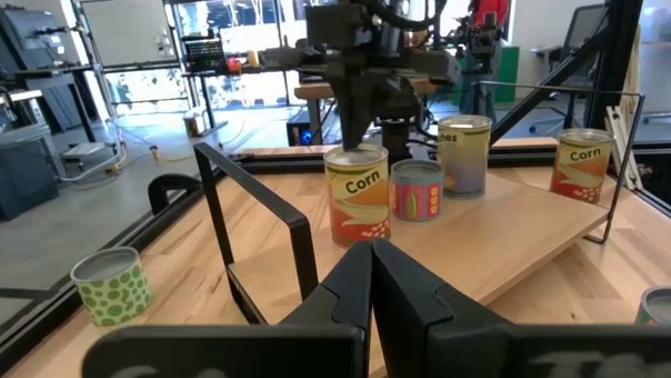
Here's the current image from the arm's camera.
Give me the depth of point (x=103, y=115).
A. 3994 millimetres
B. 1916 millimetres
A
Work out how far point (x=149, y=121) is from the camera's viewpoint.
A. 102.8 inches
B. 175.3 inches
B
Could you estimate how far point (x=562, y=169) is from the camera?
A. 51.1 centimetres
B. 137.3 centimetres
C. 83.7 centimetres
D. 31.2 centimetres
A
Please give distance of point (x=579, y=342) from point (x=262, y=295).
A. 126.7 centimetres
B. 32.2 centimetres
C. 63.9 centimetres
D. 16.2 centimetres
B
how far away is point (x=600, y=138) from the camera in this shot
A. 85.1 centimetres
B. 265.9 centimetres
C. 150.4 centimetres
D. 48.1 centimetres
D
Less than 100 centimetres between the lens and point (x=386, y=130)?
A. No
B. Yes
B
